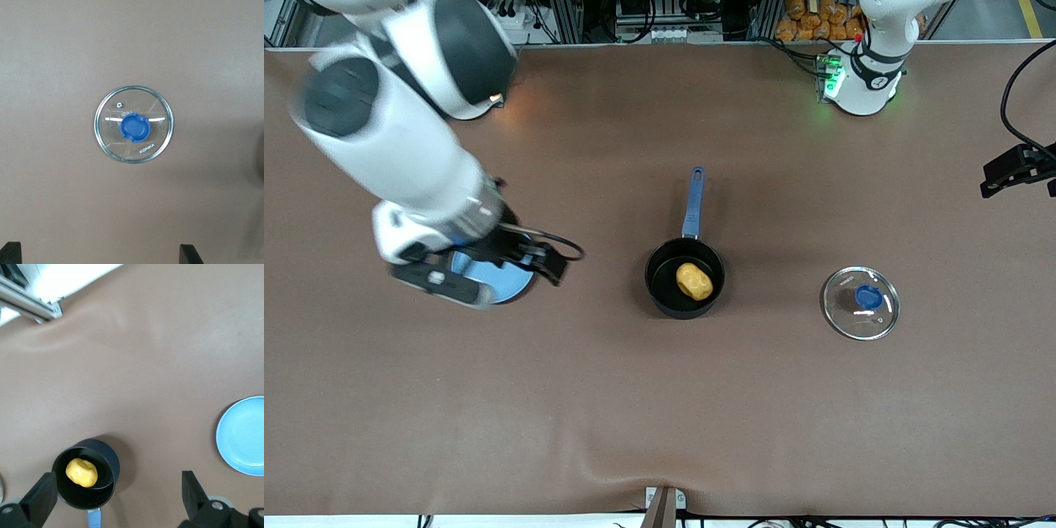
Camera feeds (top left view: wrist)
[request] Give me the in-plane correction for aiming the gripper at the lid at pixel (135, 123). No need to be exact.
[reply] right: 45 millimeters, up: 100 millimeters
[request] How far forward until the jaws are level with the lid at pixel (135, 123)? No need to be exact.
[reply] 389 millimeters
